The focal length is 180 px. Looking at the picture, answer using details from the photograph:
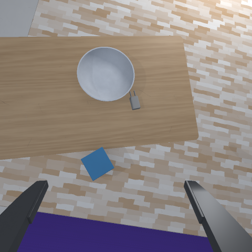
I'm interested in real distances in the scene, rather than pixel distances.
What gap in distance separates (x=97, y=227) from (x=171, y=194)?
0.52 metres

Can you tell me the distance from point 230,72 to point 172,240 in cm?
78.4

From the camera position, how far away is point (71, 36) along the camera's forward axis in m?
0.51

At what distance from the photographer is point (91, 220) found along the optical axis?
89.2 centimetres

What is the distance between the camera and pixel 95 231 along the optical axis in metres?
0.78

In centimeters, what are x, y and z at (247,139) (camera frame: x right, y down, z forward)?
(37.6, 4.3, 56.1)

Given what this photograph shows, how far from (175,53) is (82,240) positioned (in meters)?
0.76

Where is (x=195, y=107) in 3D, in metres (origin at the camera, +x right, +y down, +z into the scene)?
(0.212, -0.057, 0.546)

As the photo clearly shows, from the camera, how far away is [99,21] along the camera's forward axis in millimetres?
534

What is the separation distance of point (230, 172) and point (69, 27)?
0.64 meters

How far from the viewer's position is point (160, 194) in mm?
488

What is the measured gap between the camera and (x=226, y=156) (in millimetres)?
540

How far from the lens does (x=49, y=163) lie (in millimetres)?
449

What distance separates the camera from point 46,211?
0.43 meters
